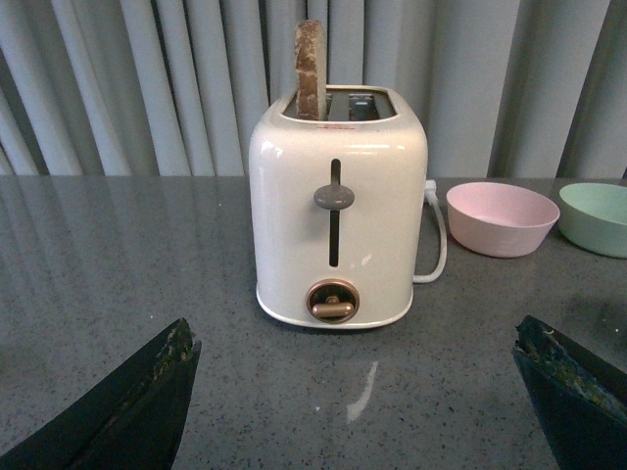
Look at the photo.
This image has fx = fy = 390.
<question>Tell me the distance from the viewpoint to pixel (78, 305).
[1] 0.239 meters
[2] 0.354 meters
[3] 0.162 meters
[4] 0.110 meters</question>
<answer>2</answer>
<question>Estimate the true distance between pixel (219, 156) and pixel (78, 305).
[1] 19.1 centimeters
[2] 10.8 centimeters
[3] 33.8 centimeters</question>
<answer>3</answer>
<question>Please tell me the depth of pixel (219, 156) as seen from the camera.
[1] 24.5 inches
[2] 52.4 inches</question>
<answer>1</answer>
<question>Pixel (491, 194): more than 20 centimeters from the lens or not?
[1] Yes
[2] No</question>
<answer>1</answer>
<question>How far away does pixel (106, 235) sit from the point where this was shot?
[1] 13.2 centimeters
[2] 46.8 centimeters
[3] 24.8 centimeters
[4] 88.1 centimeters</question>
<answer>2</answer>
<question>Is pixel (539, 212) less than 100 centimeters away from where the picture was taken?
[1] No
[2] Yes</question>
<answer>2</answer>
